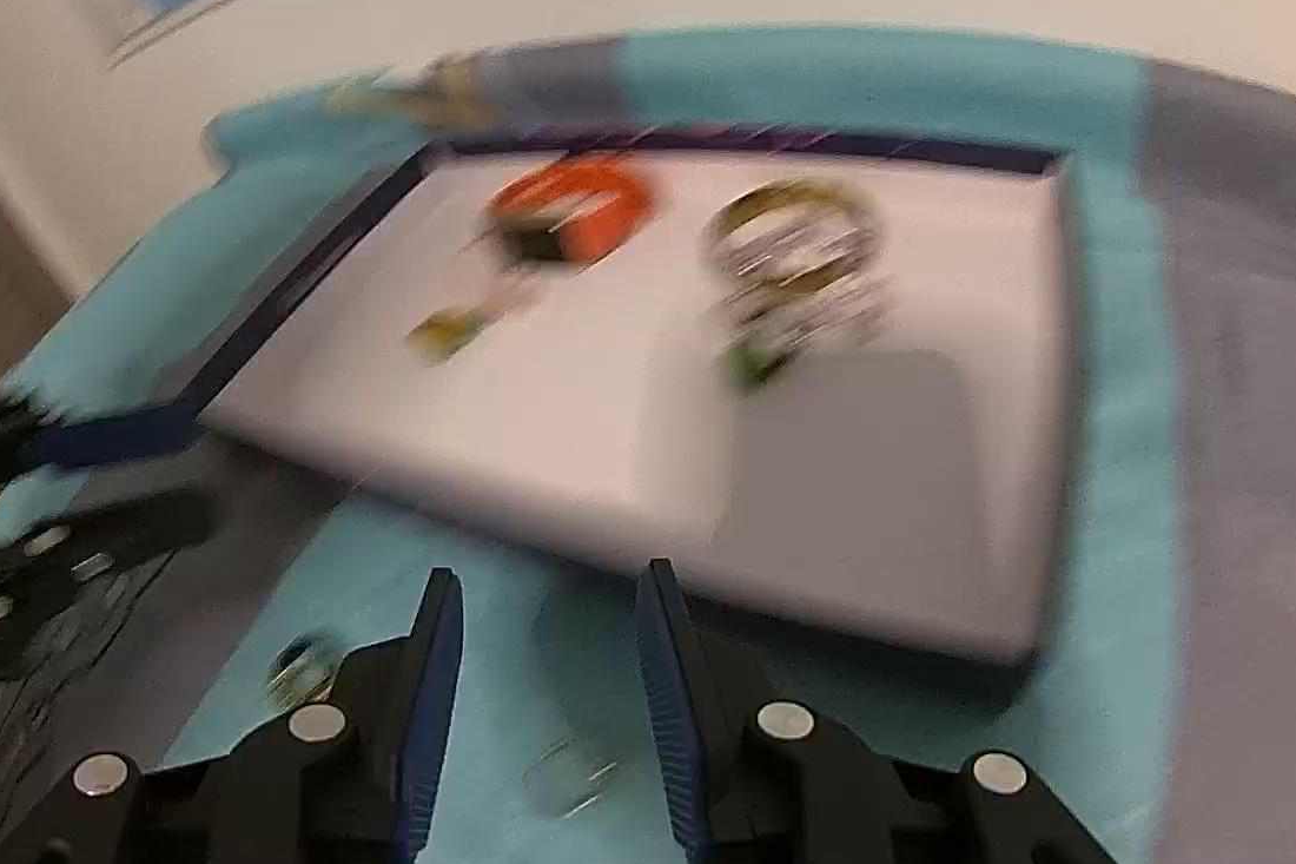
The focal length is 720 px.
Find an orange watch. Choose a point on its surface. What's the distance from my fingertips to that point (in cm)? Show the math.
Where the fingertips would meet: pixel (552, 609), depth: about 12.9 cm
Orange watch: pixel (537, 213), depth: about 27.3 cm
Ahead = object depth - fingertip depth = 27.3 - 12.9 = 14.4 cm
Right of the fingertips: about -0.4 cm
Down from the fingertips: about -11.2 cm
Straight-line distance = sqrt(ahead^2 + right^2 + down^2) = sqrt(14.4^2 + (-0.4)^2 + (-11.2)^2) = 18.2 cm
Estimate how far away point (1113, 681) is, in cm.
11.7
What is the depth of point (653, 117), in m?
0.35
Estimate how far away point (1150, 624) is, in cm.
12.0
